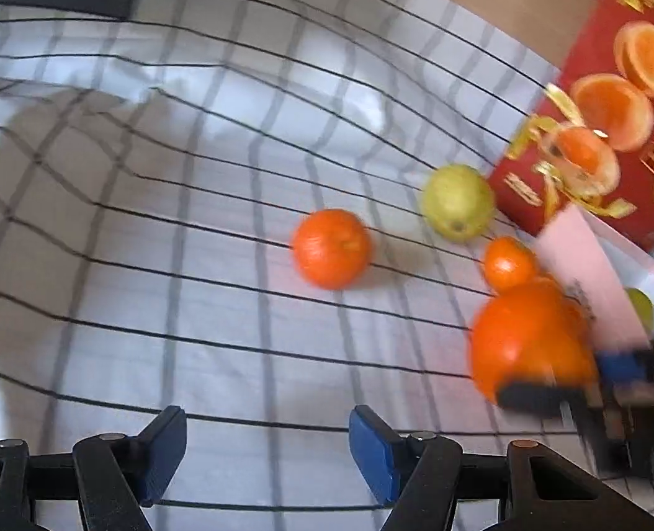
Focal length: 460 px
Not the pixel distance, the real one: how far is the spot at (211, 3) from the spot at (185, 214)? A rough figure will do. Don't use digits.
One hundred seventy-nine millimetres.

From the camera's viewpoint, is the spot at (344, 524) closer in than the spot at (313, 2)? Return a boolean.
True

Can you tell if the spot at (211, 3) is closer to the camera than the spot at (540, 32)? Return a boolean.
True

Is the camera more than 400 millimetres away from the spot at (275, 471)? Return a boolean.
False

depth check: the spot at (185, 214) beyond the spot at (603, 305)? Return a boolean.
False

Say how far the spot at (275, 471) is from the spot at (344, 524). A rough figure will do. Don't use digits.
Thirty-eight millimetres.

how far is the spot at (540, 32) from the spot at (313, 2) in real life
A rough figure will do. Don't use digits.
Two hundred thirty-eight millimetres.

